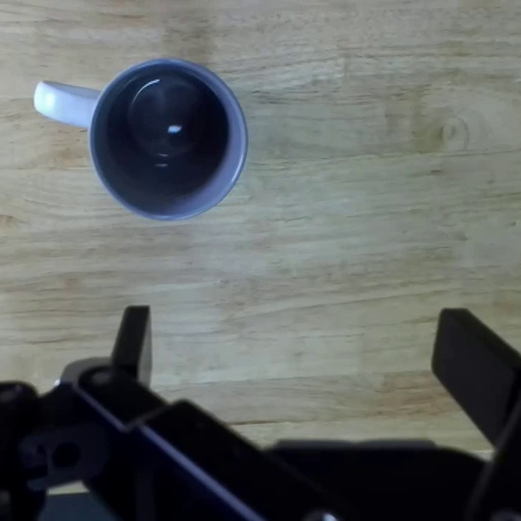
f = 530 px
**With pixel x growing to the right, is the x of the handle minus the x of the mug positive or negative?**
Negative.

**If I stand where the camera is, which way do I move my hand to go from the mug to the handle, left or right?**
Left.

